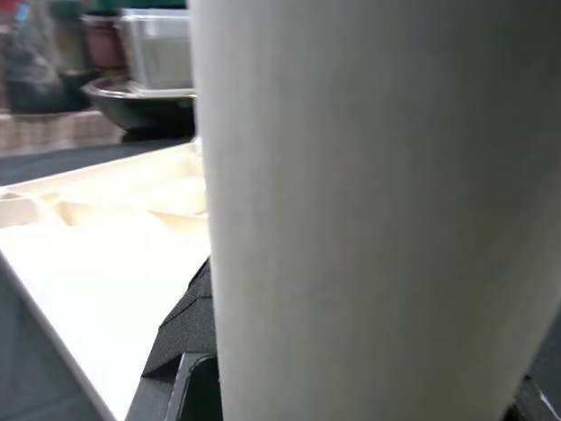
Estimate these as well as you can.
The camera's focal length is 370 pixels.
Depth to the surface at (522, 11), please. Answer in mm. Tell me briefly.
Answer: The surface at (522, 11) appears at a camera distance of 38 mm.
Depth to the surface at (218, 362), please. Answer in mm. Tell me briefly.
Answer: The surface at (218, 362) appears at a camera distance of 67 mm.
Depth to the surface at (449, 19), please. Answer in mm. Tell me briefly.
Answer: The surface at (449, 19) appears at a camera distance of 39 mm.
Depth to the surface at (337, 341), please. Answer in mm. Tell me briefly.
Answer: The surface at (337, 341) appears at a camera distance of 57 mm.
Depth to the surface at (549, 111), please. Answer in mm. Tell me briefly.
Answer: The surface at (549, 111) appears at a camera distance of 43 mm.
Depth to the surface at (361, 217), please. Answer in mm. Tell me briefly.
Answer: The surface at (361, 217) appears at a camera distance of 48 mm.
